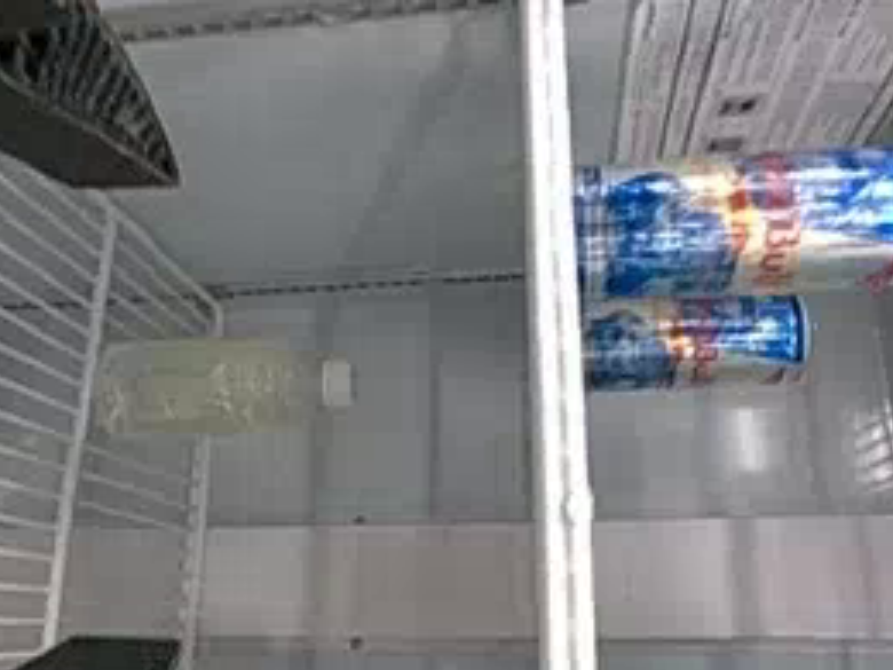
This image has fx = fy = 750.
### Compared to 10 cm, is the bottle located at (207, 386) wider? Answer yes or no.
no

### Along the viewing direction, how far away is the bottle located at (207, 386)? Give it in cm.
44.0 cm

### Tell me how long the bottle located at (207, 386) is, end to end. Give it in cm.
15.2 cm

